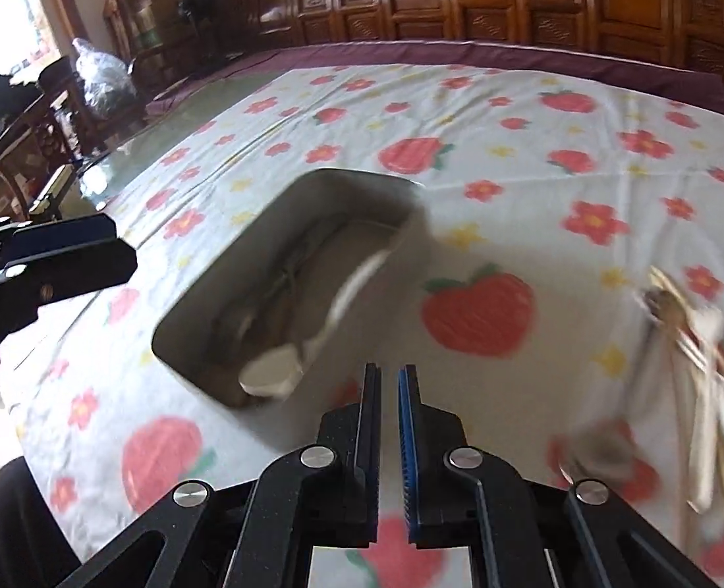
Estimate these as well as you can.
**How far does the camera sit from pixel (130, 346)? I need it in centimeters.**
32.3

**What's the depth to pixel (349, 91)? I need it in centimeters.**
60.7

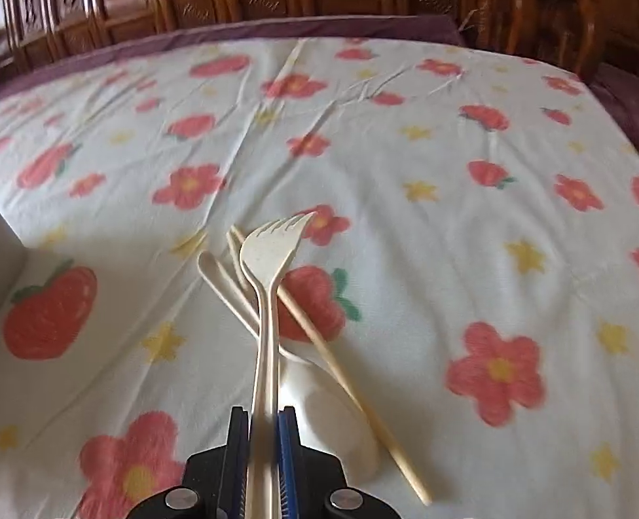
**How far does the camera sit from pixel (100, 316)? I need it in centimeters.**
21.4

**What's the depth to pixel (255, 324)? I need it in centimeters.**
20.5

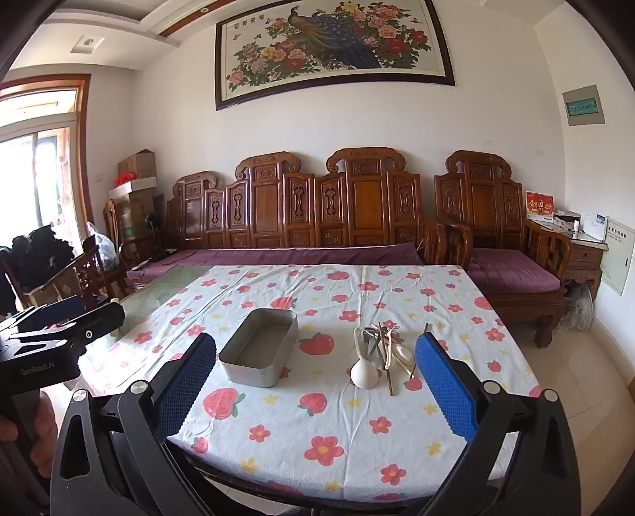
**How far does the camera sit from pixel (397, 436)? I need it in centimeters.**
29.8

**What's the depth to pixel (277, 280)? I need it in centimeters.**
88.3

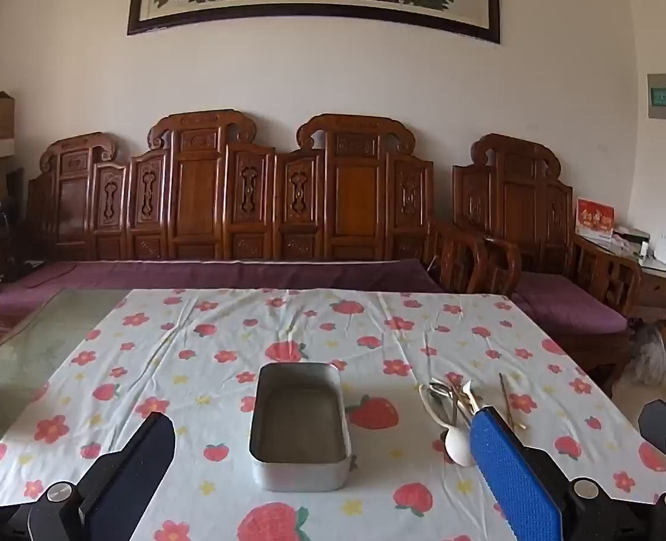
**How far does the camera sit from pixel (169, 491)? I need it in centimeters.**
35.4

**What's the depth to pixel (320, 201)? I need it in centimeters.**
157.0

